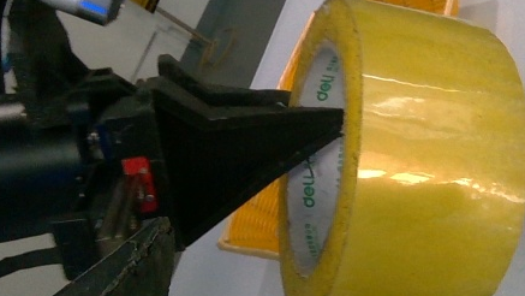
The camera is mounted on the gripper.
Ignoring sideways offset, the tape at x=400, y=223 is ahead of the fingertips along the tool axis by 1 centimeter.
